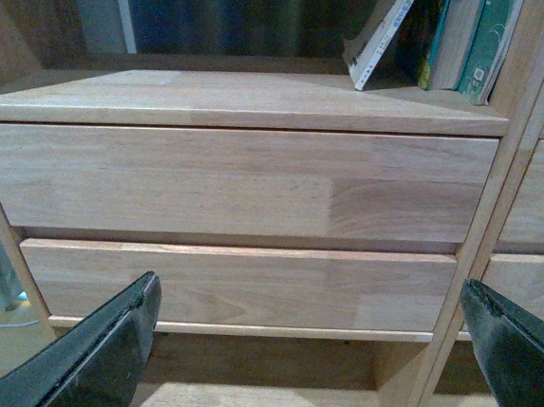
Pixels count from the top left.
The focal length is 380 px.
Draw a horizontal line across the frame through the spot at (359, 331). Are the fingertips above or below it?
Above.
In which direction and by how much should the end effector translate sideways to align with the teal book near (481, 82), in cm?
Right 21 centimetres.
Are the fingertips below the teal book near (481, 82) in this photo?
Yes.
